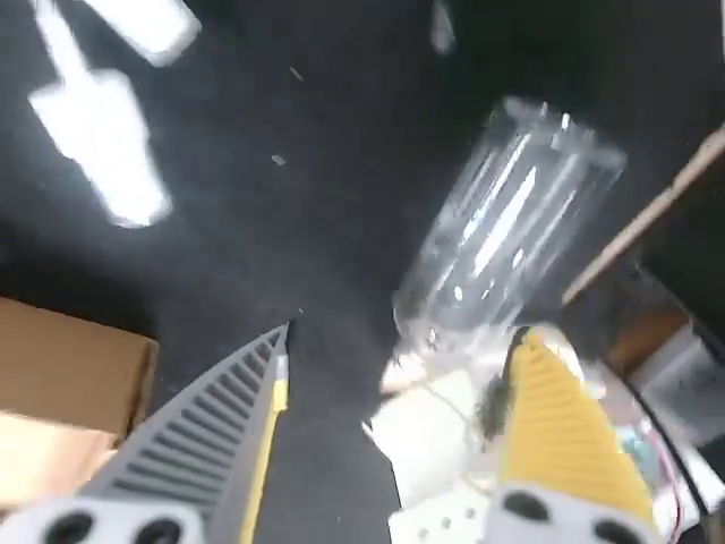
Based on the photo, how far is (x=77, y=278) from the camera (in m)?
0.194

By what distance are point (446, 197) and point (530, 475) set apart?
123 millimetres

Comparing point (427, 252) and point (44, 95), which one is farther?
point (427, 252)

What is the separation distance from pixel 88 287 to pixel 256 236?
6.8cm

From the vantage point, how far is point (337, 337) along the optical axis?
22.5 centimetres

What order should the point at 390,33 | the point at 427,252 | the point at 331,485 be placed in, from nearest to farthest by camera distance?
the point at 390,33 < the point at 427,252 < the point at 331,485

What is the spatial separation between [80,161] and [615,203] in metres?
0.194

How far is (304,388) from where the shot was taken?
241 millimetres

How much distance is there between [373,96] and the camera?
0.551ft

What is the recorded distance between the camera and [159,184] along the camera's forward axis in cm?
17.7

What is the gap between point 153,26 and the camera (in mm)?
150

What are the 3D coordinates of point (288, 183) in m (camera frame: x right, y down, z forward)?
(-0.021, -0.029, 0.182)

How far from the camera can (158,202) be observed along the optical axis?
0.181m

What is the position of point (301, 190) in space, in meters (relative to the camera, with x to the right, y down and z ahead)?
(-0.017, -0.027, 0.184)

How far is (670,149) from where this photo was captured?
19.0cm

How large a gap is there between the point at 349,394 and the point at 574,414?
160 mm

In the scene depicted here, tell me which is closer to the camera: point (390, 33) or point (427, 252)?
point (390, 33)

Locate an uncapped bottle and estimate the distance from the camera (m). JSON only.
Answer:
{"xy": [505, 221], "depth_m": 0.199}
